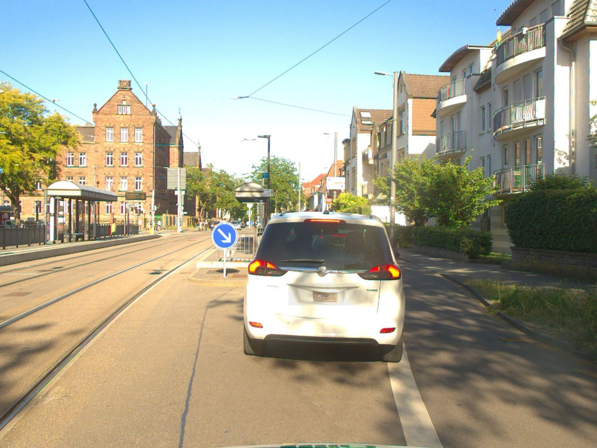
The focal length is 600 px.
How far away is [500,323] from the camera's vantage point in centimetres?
987

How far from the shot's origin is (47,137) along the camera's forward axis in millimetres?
55632

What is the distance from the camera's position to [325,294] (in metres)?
6.27

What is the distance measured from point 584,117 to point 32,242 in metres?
25.0

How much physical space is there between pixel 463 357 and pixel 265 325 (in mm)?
2485

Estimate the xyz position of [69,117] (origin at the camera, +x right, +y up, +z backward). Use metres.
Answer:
(-21.28, 9.43, -55.85)

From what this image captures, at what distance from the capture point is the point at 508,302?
1086 centimetres

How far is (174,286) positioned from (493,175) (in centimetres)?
2002

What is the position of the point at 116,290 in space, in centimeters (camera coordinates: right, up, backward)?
(-398, -140, -1323)

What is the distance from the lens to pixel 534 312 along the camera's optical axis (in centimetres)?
1003

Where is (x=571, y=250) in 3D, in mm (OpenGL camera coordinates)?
(7145, -663, -15827)

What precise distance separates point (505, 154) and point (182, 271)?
61.9 ft

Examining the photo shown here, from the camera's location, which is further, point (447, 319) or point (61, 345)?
point (447, 319)

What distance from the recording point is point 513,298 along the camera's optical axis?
35.0ft

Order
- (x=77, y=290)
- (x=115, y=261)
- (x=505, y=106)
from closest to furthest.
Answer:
(x=77, y=290)
(x=115, y=261)
(x=505, y=106)

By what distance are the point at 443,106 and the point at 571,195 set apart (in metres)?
22.5

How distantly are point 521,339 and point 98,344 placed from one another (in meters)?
5.78

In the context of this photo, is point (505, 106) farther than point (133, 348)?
Yes

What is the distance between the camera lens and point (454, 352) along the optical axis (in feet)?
24.6

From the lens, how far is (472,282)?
49.9 feet

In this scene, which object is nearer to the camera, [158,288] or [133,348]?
[133,348]

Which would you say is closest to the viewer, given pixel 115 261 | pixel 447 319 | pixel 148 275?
pixel 447 319

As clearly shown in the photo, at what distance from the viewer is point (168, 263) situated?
2172 cm
